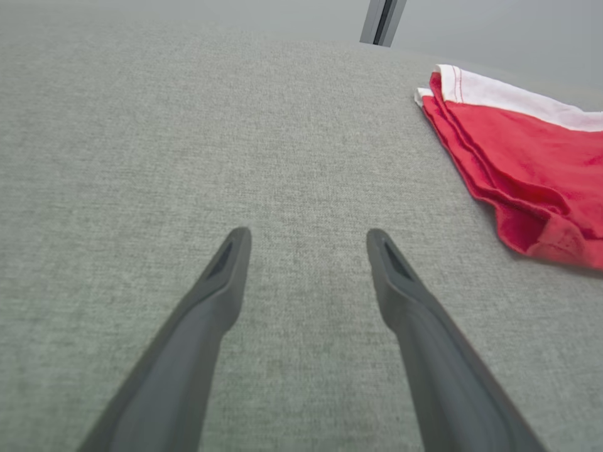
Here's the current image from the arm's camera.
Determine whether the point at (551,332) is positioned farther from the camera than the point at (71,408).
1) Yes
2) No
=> 1
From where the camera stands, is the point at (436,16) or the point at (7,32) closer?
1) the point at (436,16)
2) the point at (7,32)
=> 2
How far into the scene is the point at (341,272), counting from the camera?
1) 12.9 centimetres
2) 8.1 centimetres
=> 1
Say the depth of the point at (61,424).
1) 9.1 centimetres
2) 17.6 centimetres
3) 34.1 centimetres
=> 1
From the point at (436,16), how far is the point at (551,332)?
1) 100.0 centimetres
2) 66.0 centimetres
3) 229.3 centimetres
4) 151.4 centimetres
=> 2
